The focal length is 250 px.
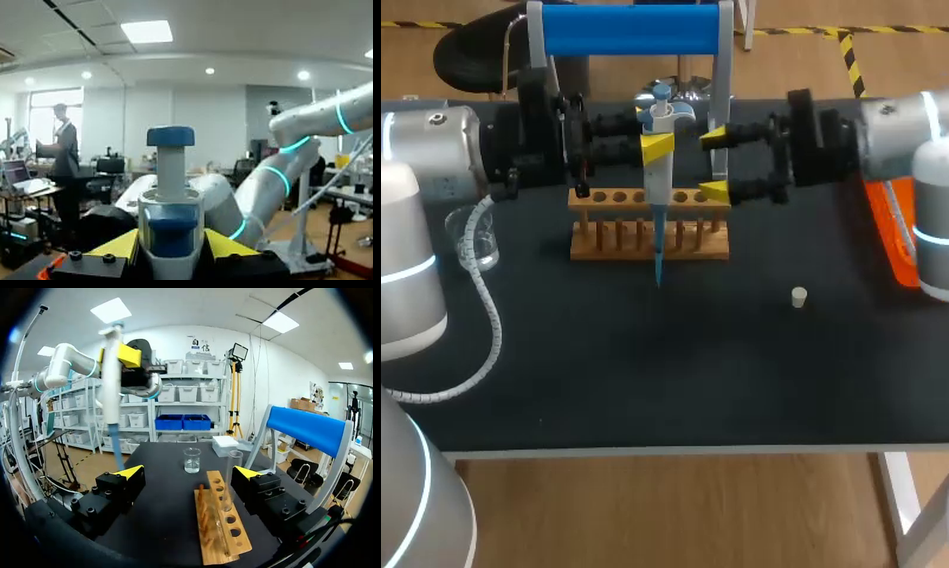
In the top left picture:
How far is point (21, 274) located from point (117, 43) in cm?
346.6

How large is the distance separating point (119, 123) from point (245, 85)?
9.643ft

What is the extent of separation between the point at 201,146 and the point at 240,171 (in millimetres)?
1049

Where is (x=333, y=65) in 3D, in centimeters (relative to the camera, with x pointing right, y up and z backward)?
(261.5, 130.3, -383.2)

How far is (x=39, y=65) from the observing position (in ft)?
12.441

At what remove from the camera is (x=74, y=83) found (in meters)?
5.078

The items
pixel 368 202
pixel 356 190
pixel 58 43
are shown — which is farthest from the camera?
pixel 58 43

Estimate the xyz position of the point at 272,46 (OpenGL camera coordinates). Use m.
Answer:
(1.353, 1.418, -3.582)

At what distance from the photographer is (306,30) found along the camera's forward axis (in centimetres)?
290.6

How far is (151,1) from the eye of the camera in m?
2.388

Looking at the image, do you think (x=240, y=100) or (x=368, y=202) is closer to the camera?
(x=368, y=202)

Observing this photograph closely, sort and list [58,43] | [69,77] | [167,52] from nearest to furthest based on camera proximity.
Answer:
[58,43], [167,52], [69,77]

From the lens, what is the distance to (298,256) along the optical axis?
2.099 meters

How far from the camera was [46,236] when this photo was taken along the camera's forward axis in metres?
1.563

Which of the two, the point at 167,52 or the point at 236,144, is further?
the point at 236,144

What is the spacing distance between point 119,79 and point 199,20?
8.710 feet

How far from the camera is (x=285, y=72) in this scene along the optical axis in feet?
14.710

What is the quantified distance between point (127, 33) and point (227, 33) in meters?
1.336

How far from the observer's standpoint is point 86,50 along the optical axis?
141.19 inches

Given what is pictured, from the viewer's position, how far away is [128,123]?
540.4 cm

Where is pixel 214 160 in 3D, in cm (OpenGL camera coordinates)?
(59.8, -41.9, -536.4)

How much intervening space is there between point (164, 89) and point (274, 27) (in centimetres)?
300.4
